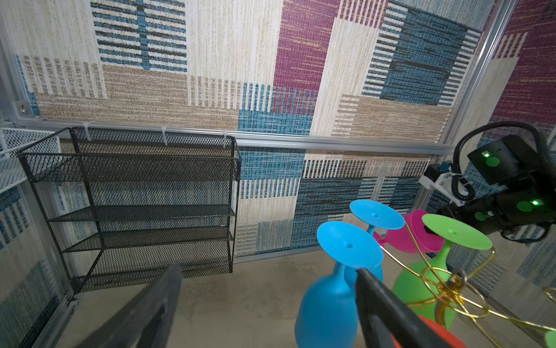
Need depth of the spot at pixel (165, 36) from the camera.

39.5 cm.

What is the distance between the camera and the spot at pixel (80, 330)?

41.5 cm.

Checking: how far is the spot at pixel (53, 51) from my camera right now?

35.9 cm.

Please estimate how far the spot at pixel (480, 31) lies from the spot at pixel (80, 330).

131.0 cm.

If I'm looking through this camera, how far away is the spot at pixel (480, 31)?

61.2 cm.

